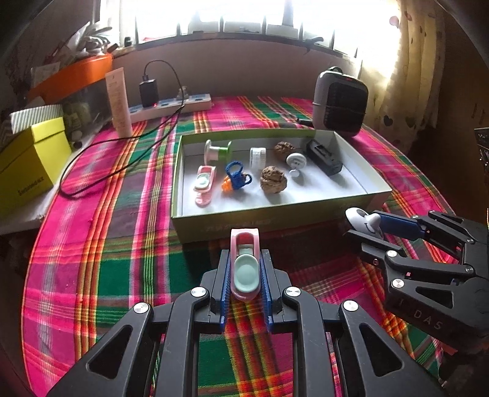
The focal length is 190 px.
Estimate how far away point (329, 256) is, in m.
0.160
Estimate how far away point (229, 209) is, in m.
0.191
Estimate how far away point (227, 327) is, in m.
0.117
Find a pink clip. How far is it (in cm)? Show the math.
Position in the image: (245, 240)
Edge pixels: (230, 265), (259, 264)
Apparent span = sqrt((259 - 230)^2 + (265 - 264)^2) = 29 px
Real span: about 1.7 cm
Distance from the camera = focal length * real span / apparent span = 190 * 1.7 / 29 = 11.1 cm
